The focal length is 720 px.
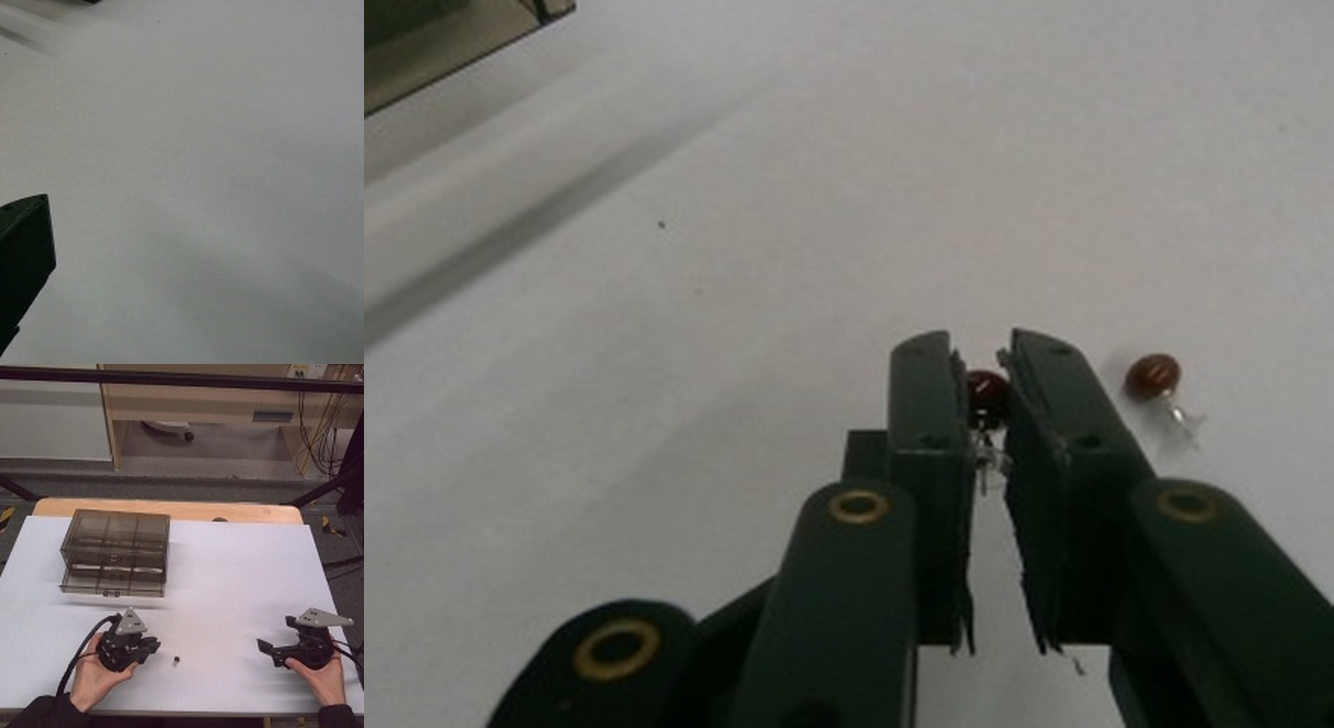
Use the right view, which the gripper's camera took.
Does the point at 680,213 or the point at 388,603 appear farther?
the point at 680,213

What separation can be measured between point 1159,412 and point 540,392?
0.408ft

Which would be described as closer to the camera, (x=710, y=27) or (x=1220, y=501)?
(x=1220, y=501)

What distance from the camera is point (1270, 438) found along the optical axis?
0.471 feet

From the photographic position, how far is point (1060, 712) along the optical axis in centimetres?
12.1

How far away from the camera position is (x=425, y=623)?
4.95 inches

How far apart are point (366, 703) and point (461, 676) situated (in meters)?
0.01

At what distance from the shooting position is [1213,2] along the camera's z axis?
204 millimetres

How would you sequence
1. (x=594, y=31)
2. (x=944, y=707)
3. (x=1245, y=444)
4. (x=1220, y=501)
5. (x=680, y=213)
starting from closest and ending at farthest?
1. (x=1220, y=501)
2. (x=944, y=707)
3. (x=1245, y=444)
4. (x=680, y=213)
5. (x=594, y=31)

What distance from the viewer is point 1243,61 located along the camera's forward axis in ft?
0.64

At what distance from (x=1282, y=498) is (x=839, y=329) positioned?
0.10 metres

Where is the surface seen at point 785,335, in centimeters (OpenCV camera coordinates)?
(-1.3, -0.6, 15.1)

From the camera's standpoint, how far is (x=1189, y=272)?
6.34 inches

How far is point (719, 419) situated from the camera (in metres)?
0.14

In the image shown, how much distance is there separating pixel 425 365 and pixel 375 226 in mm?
37

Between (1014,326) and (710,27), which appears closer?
(1014,326)

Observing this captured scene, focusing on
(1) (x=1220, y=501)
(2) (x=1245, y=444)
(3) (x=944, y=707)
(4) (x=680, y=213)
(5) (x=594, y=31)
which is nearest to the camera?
(1) (x=1220, y=501)

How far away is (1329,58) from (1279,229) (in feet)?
0.23

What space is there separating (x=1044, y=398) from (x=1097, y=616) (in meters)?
0.03

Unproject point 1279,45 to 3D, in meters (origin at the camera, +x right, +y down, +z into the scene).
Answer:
(0.125, -0.093, 0.197)

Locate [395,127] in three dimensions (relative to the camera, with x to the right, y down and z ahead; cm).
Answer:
(-10.4, -5.5, 17.2)

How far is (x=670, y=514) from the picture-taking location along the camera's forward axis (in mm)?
135

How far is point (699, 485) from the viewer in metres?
0.14
